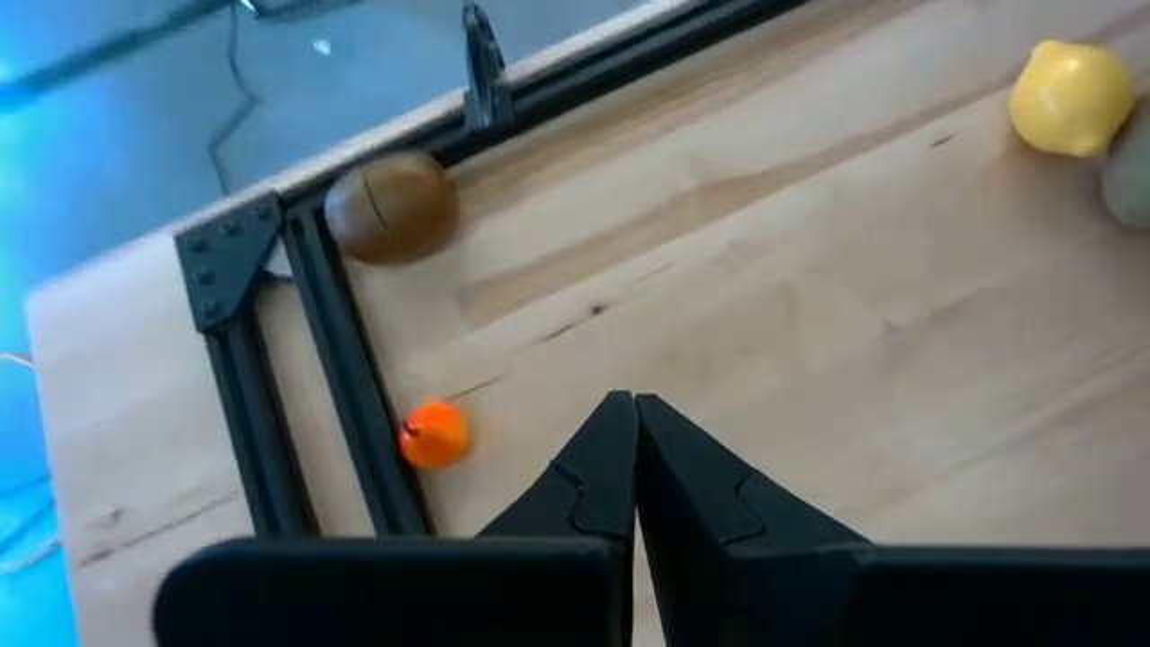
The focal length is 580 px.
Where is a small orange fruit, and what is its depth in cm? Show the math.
Position in the image: (433, 434)
Edge pixels: (401, 434), (468, 434)
Size in pixels = 468 - 401 = 67 px
Real size ≈ 3.1 cm
Distance = focal length * real size / size in pixels = 580 * 3.1 / 67 = 26.8 cm
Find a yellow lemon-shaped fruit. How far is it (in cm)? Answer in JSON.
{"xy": [1071, 99], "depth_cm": 25.9}
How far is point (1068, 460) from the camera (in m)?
0.25
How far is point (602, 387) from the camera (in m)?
0.29
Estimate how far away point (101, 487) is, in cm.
30.5
